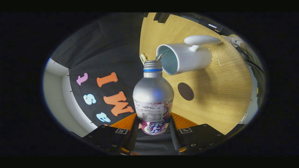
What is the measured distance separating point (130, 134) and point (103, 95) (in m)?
0.741

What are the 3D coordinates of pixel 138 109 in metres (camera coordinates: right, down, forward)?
(-0.018, 0.037, 0.105)

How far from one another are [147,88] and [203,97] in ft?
0.523

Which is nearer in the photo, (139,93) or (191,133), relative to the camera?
(191,133)

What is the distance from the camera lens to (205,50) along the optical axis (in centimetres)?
8.8

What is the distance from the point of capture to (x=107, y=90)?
66.1 cm

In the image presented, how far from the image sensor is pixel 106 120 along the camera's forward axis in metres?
0.711

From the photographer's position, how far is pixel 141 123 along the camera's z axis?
0.379 feet

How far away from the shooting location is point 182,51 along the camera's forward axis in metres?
0.085

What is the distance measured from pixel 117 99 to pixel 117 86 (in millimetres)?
150

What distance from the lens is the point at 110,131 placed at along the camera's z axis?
0.215 feet

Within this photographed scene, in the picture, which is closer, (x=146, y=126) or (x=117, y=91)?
(x=146, y=126)

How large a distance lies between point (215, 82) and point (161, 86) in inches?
4.66

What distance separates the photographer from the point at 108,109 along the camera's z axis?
69.3 cm

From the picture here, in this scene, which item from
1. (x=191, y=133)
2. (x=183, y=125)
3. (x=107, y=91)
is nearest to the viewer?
(x=191, y=133)

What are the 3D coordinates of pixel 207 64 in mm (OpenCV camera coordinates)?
(102, -47, 104)

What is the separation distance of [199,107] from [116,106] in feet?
2.405

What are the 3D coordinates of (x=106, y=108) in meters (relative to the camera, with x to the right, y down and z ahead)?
(-0.471, 0.256, 0.686)

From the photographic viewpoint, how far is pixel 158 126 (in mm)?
108

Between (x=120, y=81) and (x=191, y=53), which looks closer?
(x=191, y=53)

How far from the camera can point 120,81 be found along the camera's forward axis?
678mm

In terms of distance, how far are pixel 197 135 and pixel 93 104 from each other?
0.913 metres

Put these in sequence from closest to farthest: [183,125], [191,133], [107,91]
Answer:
[191,133], [183,125], [107,91]
